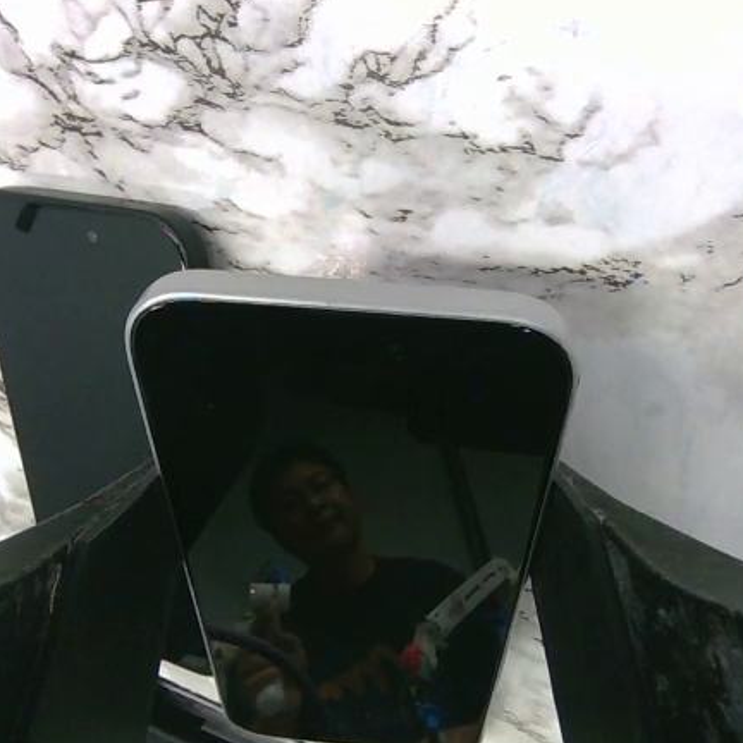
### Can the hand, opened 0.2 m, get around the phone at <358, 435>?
Yes

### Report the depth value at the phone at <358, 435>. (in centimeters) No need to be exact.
The depth is 12 cm.

